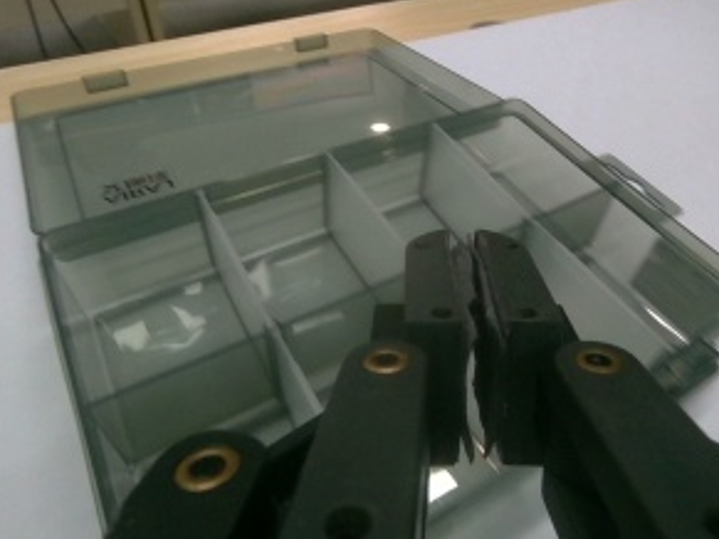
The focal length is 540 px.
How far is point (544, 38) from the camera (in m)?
0.382
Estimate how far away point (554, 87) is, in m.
0.335
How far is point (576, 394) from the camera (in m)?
0.064
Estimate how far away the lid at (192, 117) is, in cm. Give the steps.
Physical size: about 20.5 cm
Edges: (23, 165), (418, 55)
Size in pixels = sqrt((418 - 23)^2 + (165 - 55)^2) = 410 px
Distance from the camera = focal length * physical size / size in pixels = 540 * 20.5 / 410 = 27.0 cm
